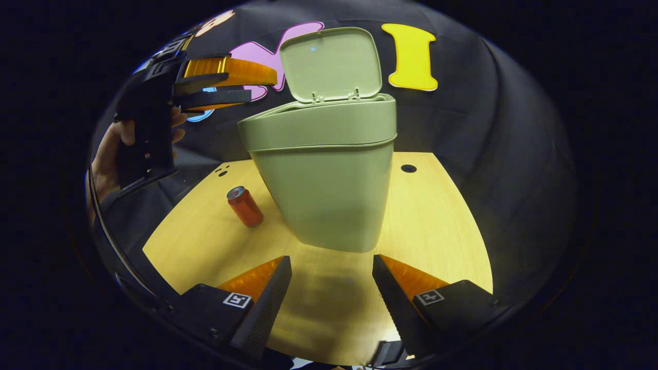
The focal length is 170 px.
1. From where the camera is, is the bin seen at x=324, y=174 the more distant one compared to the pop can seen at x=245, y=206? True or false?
False
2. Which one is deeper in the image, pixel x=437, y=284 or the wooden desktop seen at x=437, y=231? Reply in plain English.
Measured from the camera, the farther of the wooden desktop seen at x=437, y=231 and pixel x=437, y=284 is the wooden desktop seen at x=437, y=231.
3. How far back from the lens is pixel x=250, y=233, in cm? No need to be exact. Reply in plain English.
From the viewpoint of this photo, pixel x=250, y=233 is 38 centimetres away.
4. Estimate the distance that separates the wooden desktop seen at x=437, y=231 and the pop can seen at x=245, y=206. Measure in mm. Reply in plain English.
Measured point to point, the wooden desktop seen at x=437, y=231 and the pop can seen at x=245, y=206 are 450 millimetres apart.
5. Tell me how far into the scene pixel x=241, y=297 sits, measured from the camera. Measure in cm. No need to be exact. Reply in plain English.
Measured from the camera, pixel x=241, y=297 is 6 centimetres away.
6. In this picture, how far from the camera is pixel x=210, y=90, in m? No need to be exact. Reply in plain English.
Pixel x=210, y=90 has a depth from the camera of 0.40 metres.
